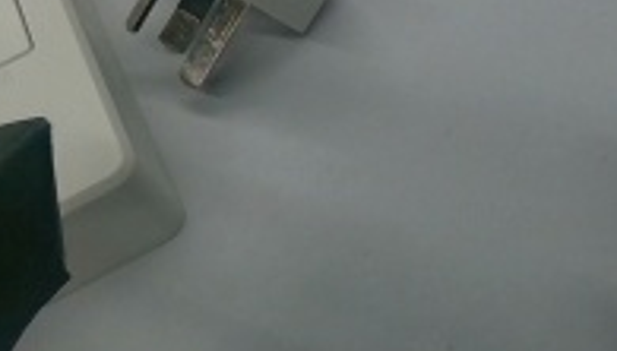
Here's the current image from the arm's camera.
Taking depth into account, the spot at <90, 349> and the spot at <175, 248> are 2.3 centimetres apart.
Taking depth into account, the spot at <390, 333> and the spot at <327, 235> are 2.1 centimetres apart.
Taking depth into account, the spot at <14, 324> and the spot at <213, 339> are 4.8 centimetres apart.
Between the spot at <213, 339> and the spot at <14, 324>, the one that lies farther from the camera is the spot at <213, 339>.
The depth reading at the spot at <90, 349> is 12.7 centimetres.
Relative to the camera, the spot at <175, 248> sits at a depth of 13.3 centimetres.
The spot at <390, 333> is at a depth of 11.9 centimetres.
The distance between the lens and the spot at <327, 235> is 12.8 centimetres.
